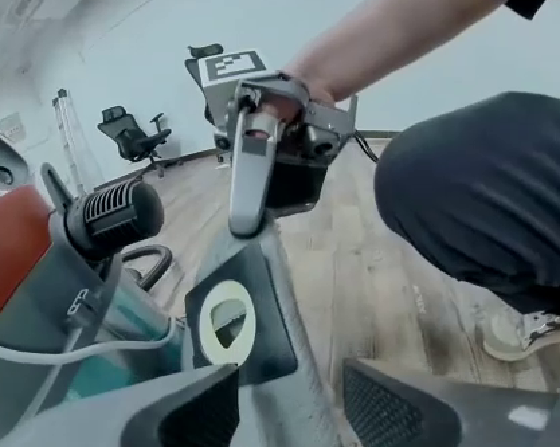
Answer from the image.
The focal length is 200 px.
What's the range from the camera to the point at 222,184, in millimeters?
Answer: 1323 mm.
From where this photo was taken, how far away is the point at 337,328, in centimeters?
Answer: 36.6 cm.
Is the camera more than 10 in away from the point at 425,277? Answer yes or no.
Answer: Yes.
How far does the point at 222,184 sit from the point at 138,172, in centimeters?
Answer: 222.9 cm.
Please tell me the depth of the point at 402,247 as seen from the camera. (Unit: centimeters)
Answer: 53.0 cm.
